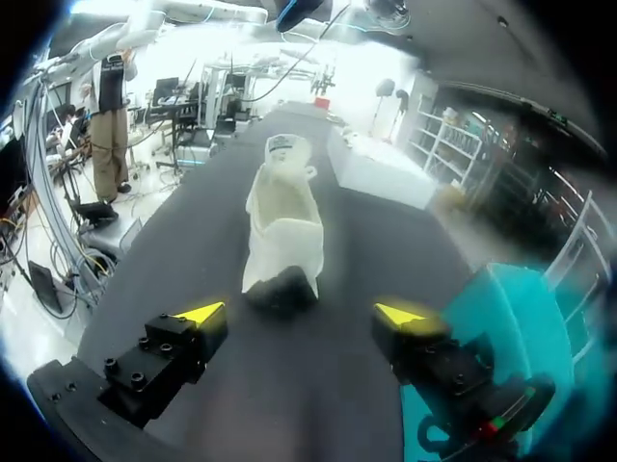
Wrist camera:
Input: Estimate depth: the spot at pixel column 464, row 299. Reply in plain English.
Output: Along the camera's viewing axis, the spot at pixel column 464, row 299 is 133mm out.
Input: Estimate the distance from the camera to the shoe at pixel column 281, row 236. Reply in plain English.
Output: The shoe at pixel column 281, row 236 is at a depth of 182mm.
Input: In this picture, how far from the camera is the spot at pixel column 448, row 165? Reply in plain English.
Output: The range from the camera to the spot at pixel column 448, row 165 is 2881mm.
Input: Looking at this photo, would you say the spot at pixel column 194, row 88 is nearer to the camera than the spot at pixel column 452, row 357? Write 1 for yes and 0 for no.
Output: 0
